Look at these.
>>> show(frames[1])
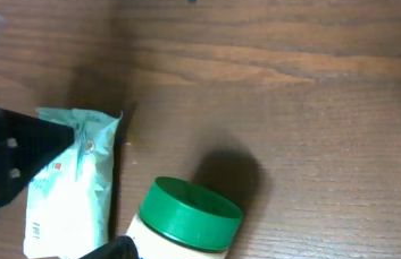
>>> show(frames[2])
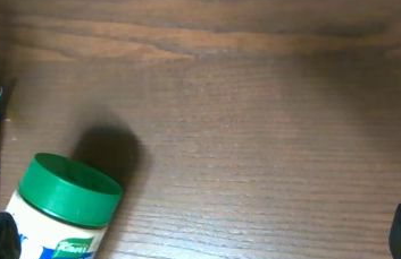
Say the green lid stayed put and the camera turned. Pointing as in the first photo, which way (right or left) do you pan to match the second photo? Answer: right
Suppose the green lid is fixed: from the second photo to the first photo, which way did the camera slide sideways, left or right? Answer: left
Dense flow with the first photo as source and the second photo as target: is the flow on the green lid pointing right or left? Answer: left
